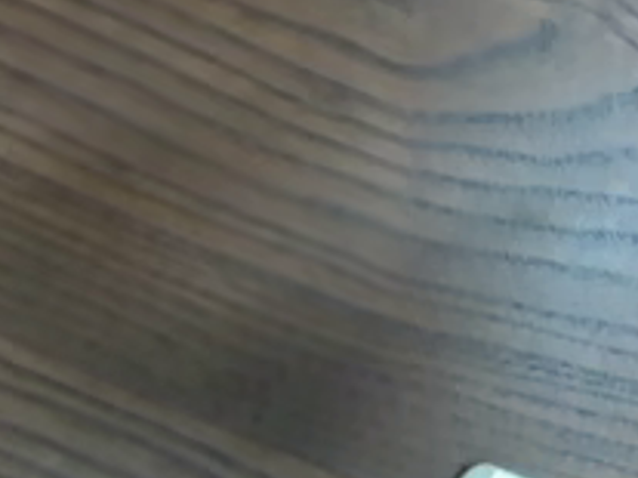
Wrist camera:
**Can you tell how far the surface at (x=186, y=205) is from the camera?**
about 24.5 centimetres

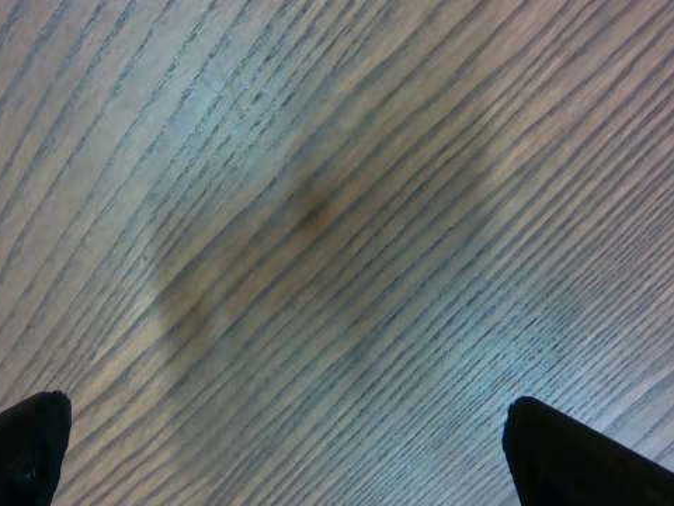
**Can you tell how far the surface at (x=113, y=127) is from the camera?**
about 15.5 centimetres

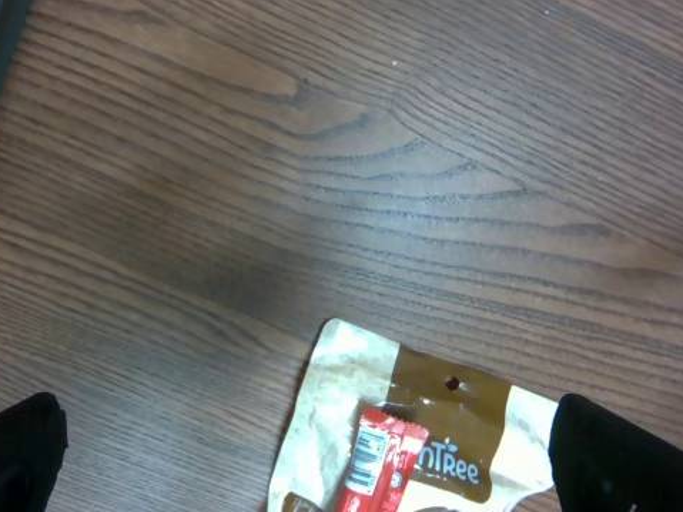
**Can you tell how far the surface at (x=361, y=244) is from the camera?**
about 24.8 centimetres

